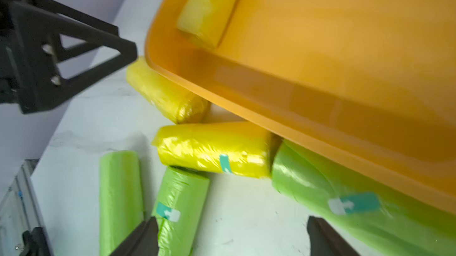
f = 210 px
### What's the camera depth reading for the green roll seen at (356,213), in millimeters?
136 mm.

### which way to nudge the arm for the green roll seen at (356,213), left or right
Right.

